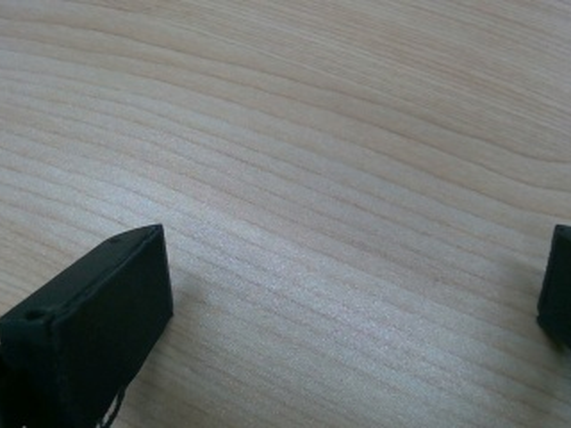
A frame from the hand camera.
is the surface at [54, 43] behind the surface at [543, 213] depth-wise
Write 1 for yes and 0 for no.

1

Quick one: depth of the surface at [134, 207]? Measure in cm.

The surface at [134, 207] has a depth from the camera of 11.5 cm.

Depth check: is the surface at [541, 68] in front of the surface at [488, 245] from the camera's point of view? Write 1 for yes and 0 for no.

0

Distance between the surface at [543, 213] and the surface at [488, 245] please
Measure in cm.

A string stretched from the surface at [543, 213] to the surface at [488, 245] would measure 2.0 cm.

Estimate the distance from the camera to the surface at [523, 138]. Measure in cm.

The camera sees the surface at [523, 138] at a depth of 11.5 cm.

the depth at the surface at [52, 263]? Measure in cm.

The range from the camera to the surface at [52, 263] is 10.9 cm.

